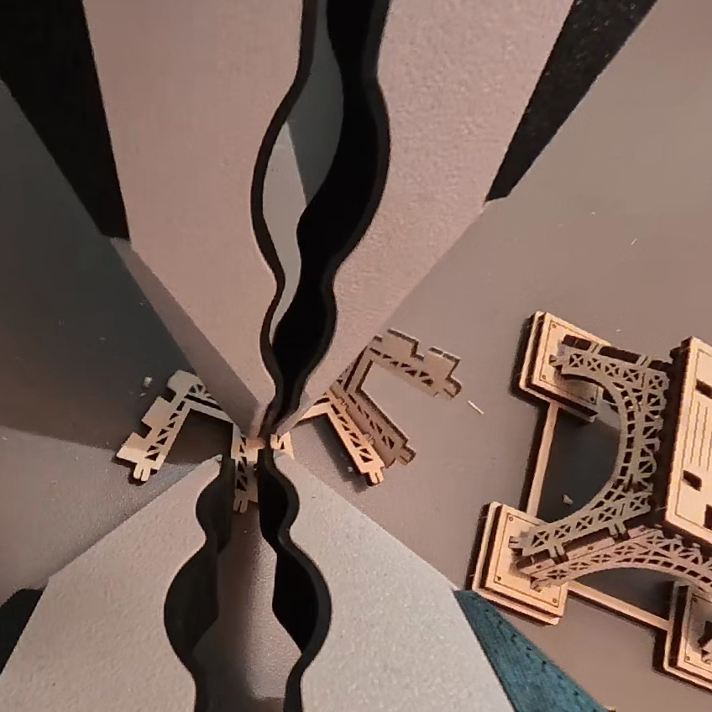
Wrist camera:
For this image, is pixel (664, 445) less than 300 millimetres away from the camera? yes
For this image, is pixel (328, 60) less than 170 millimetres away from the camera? no
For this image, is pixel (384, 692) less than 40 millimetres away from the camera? no
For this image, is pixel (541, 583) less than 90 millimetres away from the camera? no
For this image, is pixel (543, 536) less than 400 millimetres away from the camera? yes
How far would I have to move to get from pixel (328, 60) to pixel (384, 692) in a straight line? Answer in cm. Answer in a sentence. As the crow flies, pixel (328, 60) to pixel (384, 692) is 18.6 centimetres.
